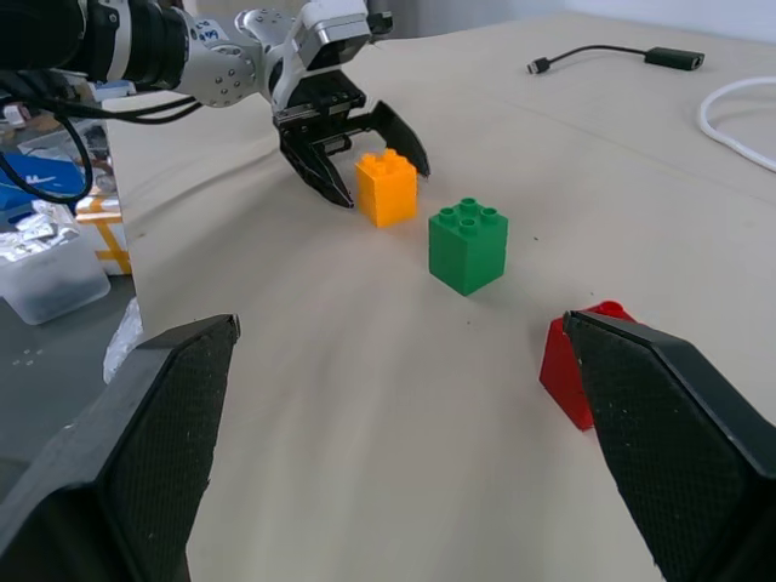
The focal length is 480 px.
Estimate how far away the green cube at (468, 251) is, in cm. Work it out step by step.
True size: about 5.5 cm
Edge pixels: (468, 198), (468, 294)
Apparent size = 294 - 198 = 96 px
Distance from the camera = focal length * true size / apparent size = 480 * 5.5 / 96 = 27.5 cm
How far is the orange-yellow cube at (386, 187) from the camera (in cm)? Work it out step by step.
True size: about 5.1 cm
Edge pixels: (386, 149), (386, 226)
Apparent size = 226 - 149 = 77 px
Distance from the camera = focal length * true size / apparent size = 480 * 5.1 / 77 = 31.8 cm
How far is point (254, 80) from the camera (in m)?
0.380
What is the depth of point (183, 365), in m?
0.075
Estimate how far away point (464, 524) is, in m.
0.170
